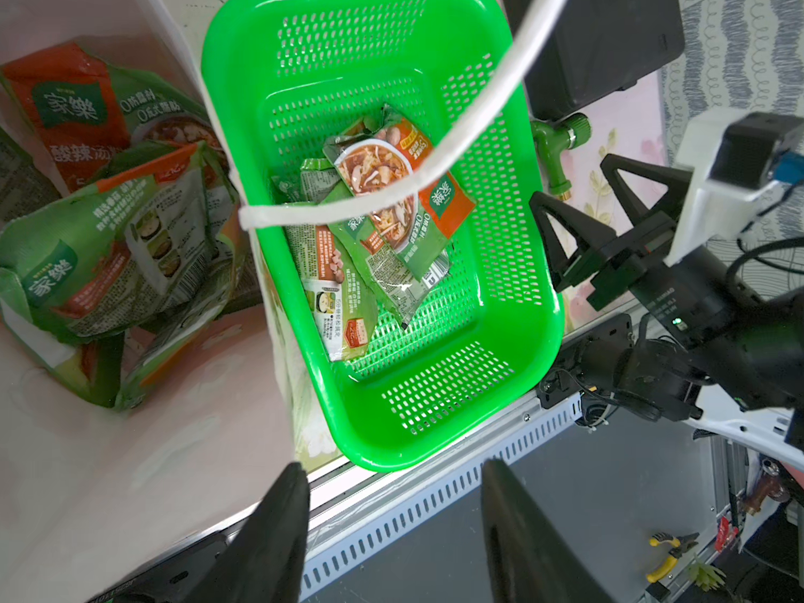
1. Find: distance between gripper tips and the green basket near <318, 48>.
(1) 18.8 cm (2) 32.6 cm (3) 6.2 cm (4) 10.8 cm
2
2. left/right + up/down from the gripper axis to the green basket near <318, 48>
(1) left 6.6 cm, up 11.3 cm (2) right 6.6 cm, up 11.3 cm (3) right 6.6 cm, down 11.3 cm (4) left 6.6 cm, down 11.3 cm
1
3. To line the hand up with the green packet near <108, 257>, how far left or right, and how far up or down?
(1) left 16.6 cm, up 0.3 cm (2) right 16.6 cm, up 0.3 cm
1
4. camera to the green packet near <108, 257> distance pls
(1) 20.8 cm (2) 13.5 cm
1
